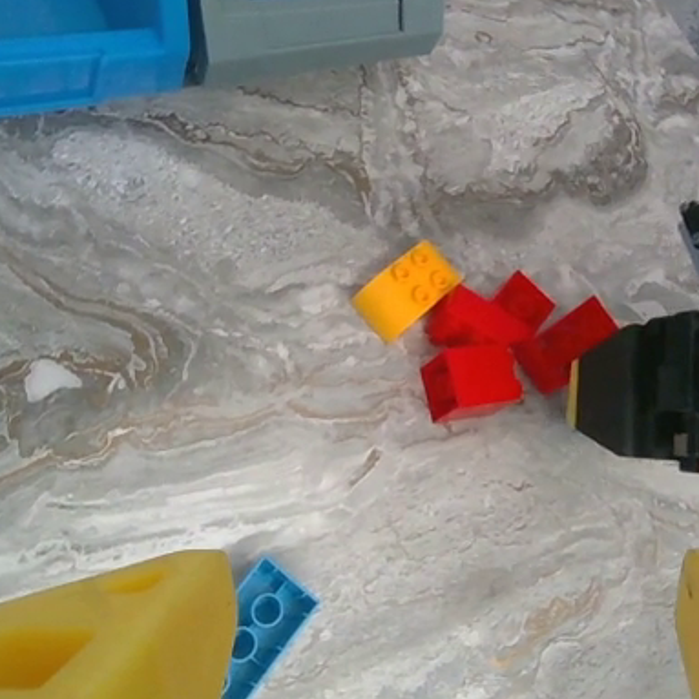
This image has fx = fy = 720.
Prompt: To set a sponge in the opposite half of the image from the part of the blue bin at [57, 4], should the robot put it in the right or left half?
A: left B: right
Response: B

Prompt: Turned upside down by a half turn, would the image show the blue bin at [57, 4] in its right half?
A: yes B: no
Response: A

